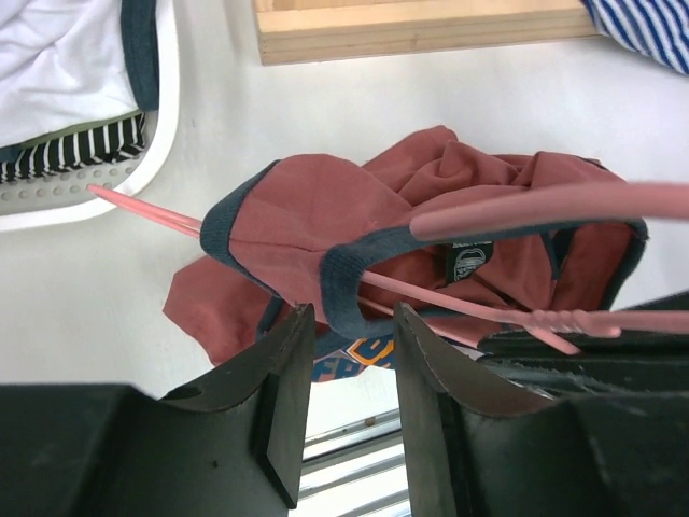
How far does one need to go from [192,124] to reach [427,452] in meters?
0.339

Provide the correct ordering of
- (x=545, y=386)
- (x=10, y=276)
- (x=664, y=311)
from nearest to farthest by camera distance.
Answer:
1. (x=664, y=311)
2. (x=545, y=386)
3. (x=10, y=276)

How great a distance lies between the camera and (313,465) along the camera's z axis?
13.77 inches

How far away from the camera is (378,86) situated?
1.218ft

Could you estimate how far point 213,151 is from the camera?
13.64 inches

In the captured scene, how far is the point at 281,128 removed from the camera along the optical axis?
35.6 cm

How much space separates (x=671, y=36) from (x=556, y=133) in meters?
0.129

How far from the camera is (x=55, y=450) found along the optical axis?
31mm

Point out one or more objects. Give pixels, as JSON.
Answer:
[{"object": "hanger", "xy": [538, 205]}]

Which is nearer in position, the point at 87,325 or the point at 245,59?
the point at 87,325

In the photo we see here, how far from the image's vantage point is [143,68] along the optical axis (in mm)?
267

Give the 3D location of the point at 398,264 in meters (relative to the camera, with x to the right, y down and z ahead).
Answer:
(0.032, 0.003, 0.280)

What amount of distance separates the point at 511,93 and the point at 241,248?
1.069 ft

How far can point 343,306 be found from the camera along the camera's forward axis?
17.1cm

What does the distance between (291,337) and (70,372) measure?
30.2 centimetres

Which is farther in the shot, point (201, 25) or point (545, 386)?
point (201, 25)

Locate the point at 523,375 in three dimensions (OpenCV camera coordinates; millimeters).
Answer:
(70, 47, 168)

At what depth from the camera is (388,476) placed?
35.7 cm
